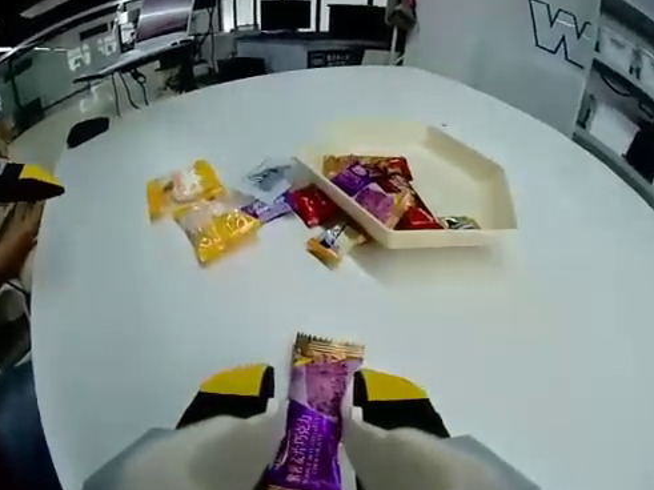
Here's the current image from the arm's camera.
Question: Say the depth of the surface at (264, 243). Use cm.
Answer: That's 20.5 cm.

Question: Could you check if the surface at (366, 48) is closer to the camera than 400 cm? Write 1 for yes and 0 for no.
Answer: 1

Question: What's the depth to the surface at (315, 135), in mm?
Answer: I'd say 347 mm.

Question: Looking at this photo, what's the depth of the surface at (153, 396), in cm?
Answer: 11.7 cm or so.

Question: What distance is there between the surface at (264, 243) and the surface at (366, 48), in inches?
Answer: It comes to 97.1 in.

